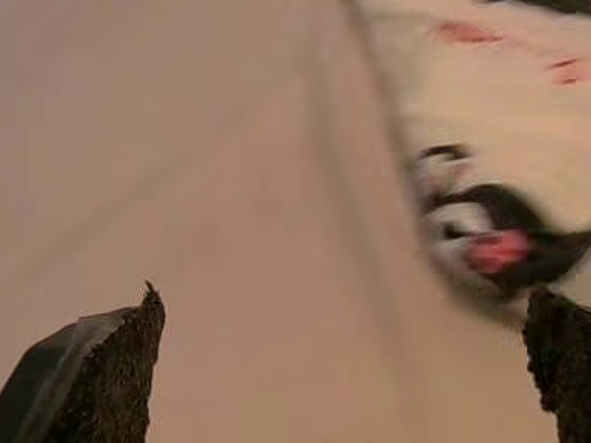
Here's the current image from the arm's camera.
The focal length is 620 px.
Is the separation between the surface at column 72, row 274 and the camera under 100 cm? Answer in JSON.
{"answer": true}

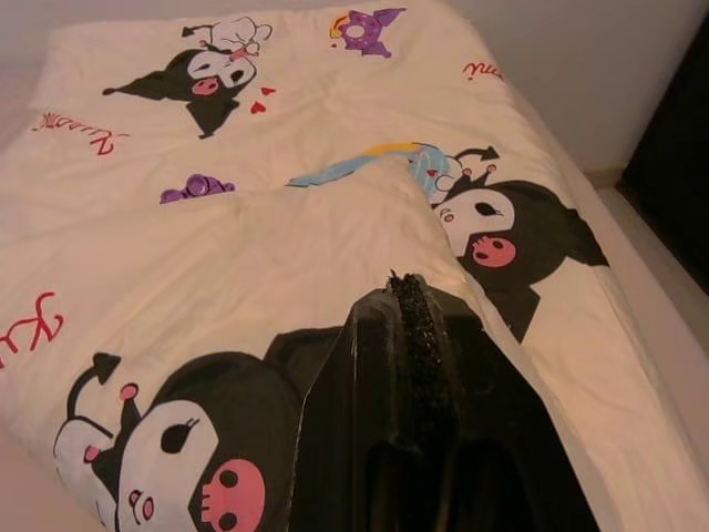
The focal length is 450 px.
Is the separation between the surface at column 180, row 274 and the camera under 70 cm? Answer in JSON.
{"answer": true}

